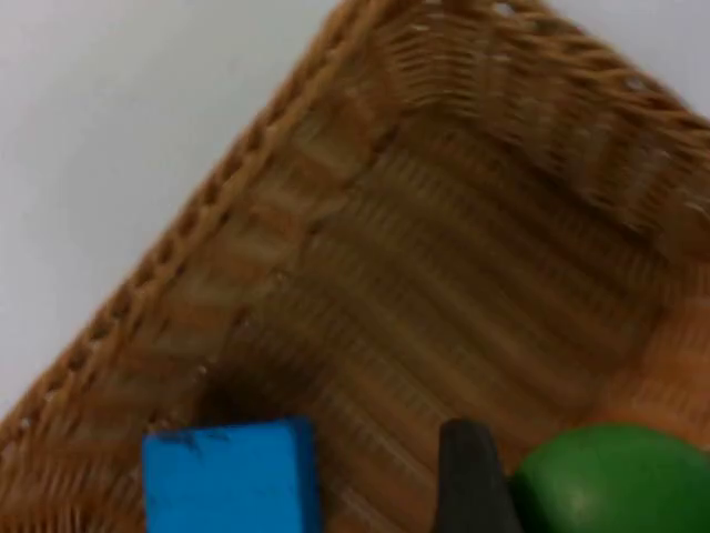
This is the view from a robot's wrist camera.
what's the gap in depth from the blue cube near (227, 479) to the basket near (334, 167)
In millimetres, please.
approximately 58 millimetres
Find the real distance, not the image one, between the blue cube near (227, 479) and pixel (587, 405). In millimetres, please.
approximately 143 millimetres
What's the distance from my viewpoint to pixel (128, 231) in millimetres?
approximately 301 millimetres
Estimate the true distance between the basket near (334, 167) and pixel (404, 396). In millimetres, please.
approximately 98 millimetres
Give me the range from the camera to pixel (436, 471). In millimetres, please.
approximately 268 millimetres
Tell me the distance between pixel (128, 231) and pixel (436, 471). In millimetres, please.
approximately 168 millimetres
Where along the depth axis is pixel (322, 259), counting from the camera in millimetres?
approximately 283 millimetres
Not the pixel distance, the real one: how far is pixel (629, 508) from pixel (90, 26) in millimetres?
approximately 310 millimetres
